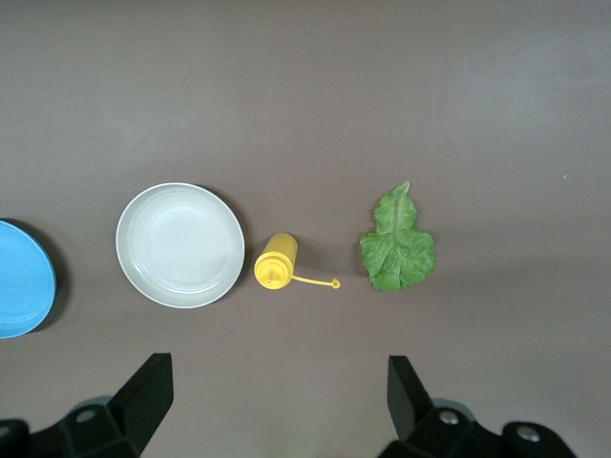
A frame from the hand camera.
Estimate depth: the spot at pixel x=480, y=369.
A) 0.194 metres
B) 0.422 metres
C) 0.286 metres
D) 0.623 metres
D
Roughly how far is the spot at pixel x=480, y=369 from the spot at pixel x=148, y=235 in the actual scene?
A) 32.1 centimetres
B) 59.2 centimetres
B
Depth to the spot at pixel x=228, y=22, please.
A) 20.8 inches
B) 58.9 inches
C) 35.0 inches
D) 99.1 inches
A
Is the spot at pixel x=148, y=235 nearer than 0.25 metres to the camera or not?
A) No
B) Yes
A
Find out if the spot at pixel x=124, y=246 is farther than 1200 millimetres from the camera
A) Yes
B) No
B
